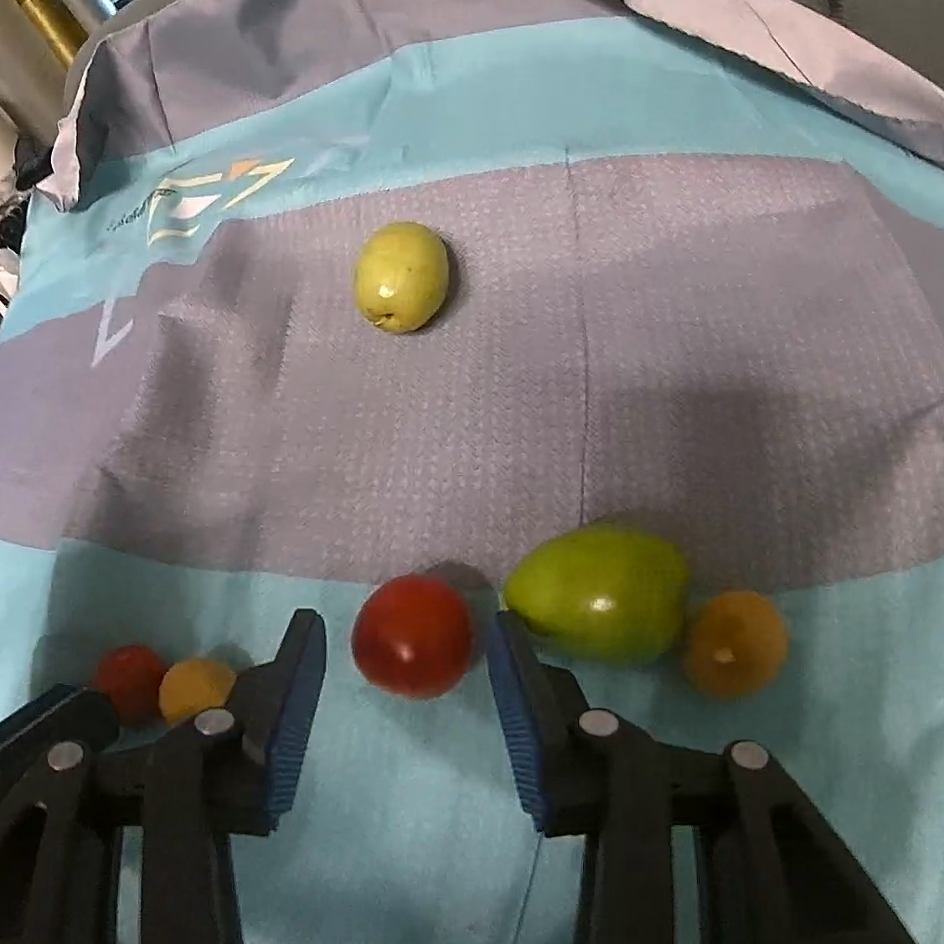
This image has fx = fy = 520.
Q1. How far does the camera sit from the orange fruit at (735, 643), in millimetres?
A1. 95 millimetres.

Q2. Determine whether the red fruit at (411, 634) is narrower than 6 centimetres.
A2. Yes.

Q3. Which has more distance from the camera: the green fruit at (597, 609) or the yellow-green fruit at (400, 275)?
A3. The yellow-green fruit.

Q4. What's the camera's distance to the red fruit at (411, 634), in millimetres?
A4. 119 millimetres.

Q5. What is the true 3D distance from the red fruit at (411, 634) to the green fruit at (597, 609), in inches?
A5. 1.7 inches.

